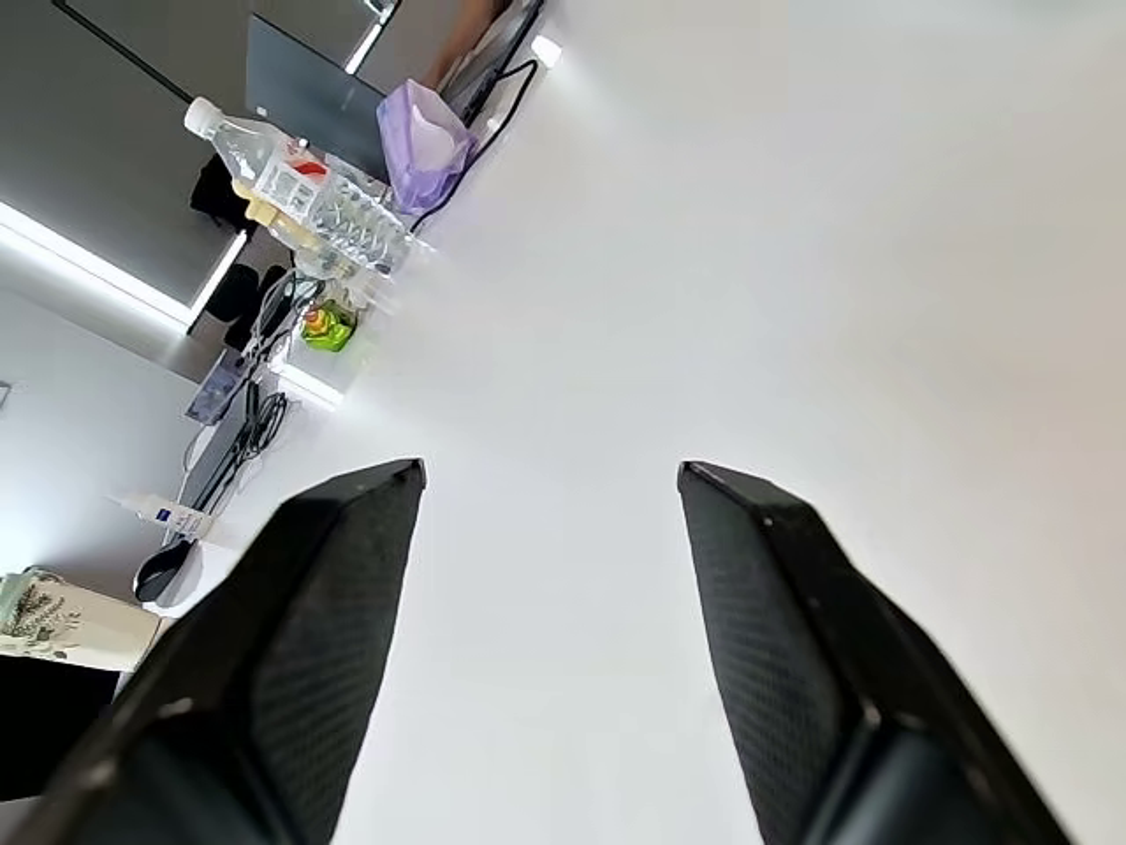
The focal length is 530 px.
the bag width, estimated ... 11.9 cm
lens-to-bag distance ... 56.4 cm
